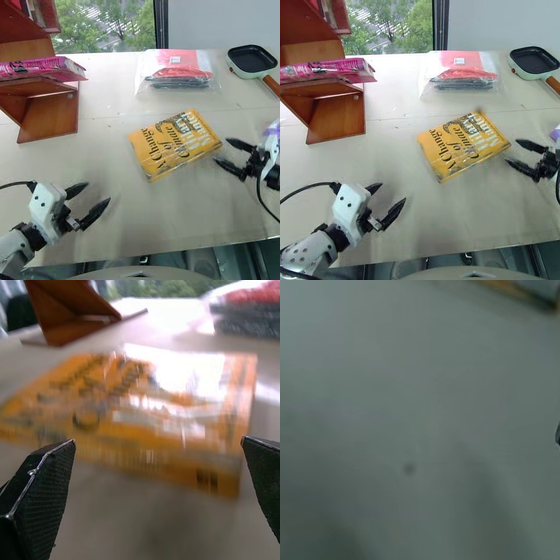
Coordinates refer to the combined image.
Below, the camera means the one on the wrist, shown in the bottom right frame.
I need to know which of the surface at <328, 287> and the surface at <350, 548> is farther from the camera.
the surface at <328, 287>

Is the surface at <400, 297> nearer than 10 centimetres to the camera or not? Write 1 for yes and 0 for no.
0

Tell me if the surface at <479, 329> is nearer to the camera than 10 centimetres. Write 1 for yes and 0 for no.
0

